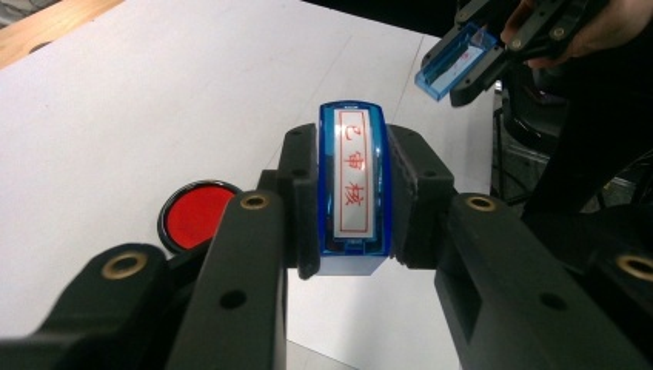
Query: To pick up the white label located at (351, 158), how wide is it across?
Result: around 12 mm
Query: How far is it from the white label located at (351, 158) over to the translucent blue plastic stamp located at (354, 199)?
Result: around 13 mm
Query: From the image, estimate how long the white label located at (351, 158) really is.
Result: around 41 mm
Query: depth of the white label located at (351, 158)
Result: around 103 mm
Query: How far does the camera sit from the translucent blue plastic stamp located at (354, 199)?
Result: around 100 mm
